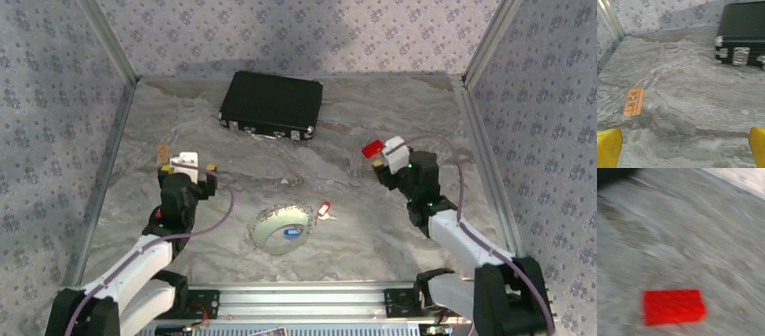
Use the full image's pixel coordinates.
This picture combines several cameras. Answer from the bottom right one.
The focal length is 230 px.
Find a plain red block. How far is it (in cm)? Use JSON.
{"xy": [672, 306], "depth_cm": 23.1}
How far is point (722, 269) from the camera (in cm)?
30.9
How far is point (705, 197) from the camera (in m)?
0.400
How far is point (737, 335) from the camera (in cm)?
25.6
